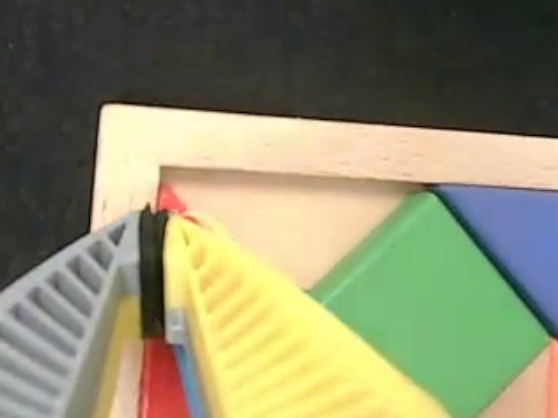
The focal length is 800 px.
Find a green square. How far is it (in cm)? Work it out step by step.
Location: (427, 303)
Endpoints: (367, 239), (512, 380)
Size in pixels = sqrt((512 - 367)^2 + (380 - 239)^2) = 202 px
Real size: about 3.7 cm
Depth = focal length * real size / size in pixels = 800 * 3.7 / 202 = 14.7 cm
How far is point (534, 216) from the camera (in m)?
0.153
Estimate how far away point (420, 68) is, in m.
0.155
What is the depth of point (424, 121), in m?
0.155
